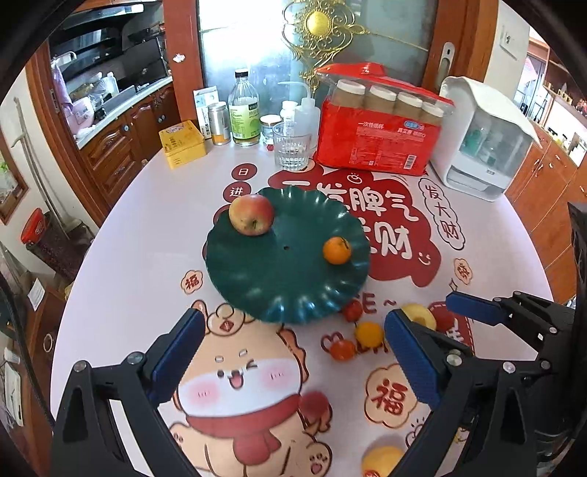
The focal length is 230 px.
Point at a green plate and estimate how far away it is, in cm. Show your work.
Pixel: (276, 275)
Endpoints: (207, 248), (369, 260)
Span in pixels = √((369 - 207)² + (260 - 248)²) = 162 px
Actual span ≈ 23.5 cm
Depth = focal length · actual span / span in pixels = 230 · 23.5 / 162 = 33.4 cm
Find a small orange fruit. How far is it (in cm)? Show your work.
Pixel: (337, 250)
Endpoints: (327, 240), (347, 261)
Span in pixels = √((347 - 327)² + (261 - 240)²) = 29 px
Actual span ≈ 4.0 cm
Depth = focal length · actual span / span in pixels = 230 · 4.0 / 29 = 31.7 cm
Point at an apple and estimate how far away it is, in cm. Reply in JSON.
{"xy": [251, 212], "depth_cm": 31.0}
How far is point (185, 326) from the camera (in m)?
0.09
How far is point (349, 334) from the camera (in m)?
0.27
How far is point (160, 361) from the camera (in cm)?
6.7
